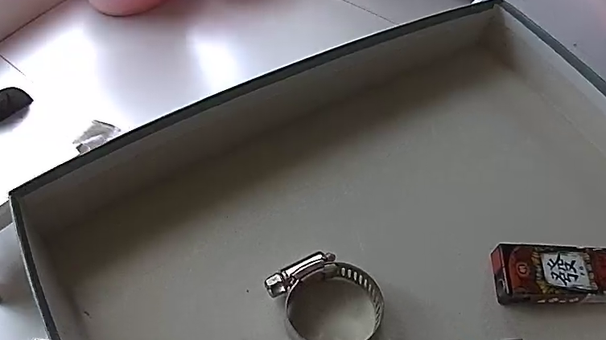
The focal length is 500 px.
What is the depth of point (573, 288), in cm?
17.8
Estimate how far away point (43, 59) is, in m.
1.134
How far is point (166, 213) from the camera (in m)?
0.209
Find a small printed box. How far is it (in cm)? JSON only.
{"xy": [529, 271], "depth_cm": 18.2}
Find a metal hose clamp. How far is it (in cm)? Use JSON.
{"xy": [319, 267], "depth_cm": 18.0}
